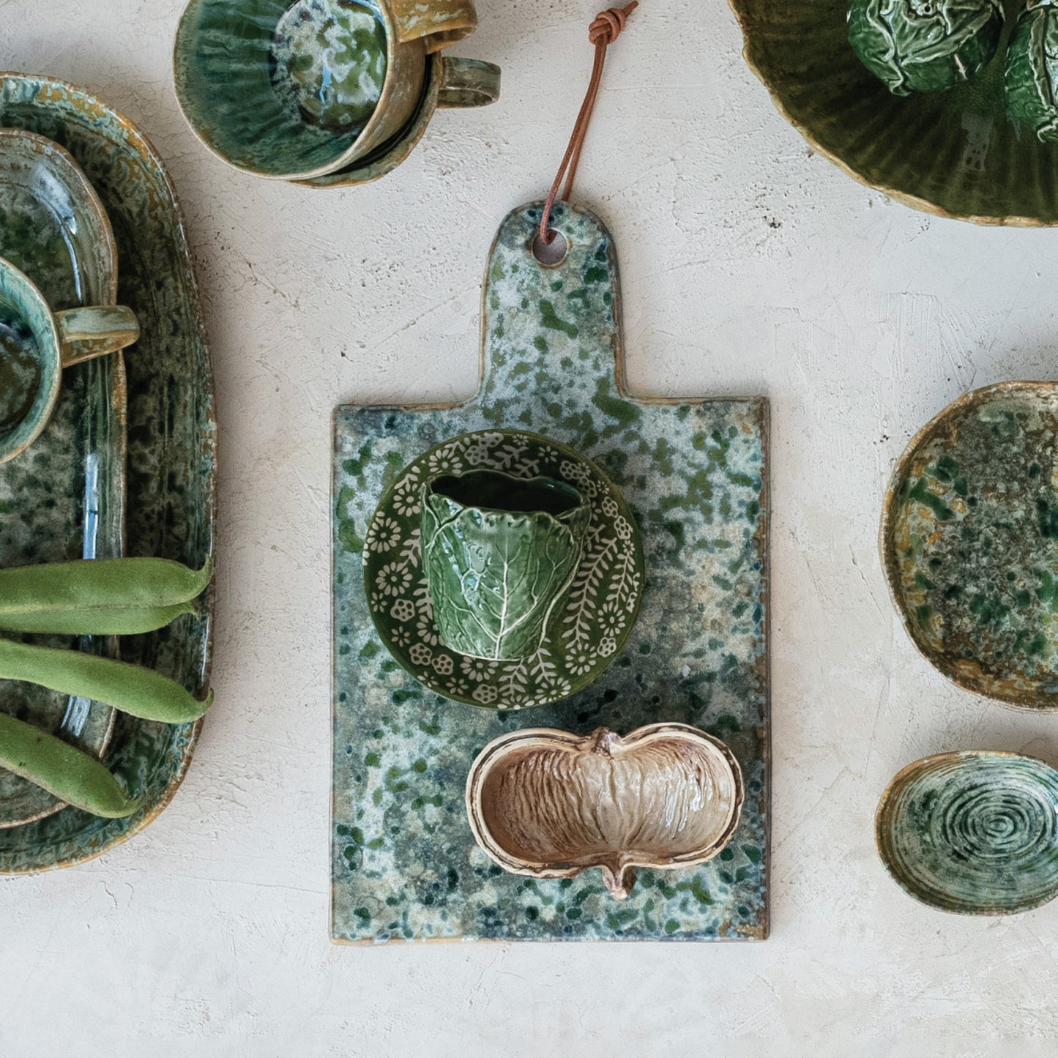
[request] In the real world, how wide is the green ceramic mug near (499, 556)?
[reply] Approx. 73mm.
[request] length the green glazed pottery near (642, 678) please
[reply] Approx. 328mm.
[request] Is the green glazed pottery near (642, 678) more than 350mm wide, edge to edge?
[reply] No.
